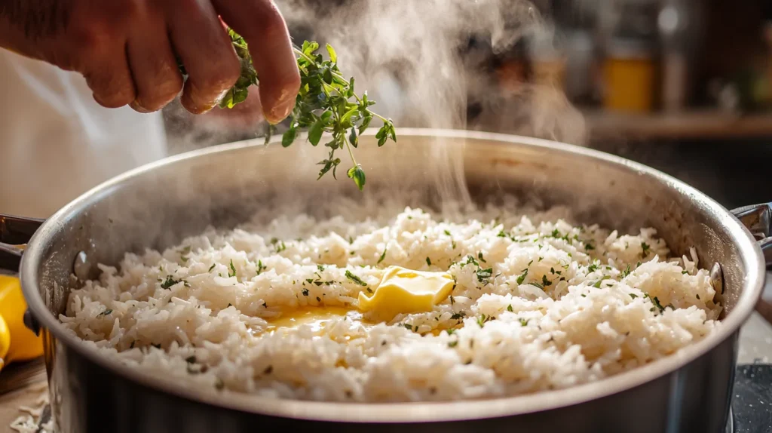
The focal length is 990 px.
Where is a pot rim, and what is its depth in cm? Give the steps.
Pixel: (408, 409)
Edge pixels: (41, 323), (754, 306)
Apparent size = √((754 − 41)² + (323 − 306)²) = 713 px
Actual size ≈ 24.9 cm
Depth = focal length × actual size / apparent size = 990 × 24.9 / 713 = 34.6 cm
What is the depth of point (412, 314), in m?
0.49
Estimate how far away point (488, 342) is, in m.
0.41
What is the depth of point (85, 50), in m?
0.42
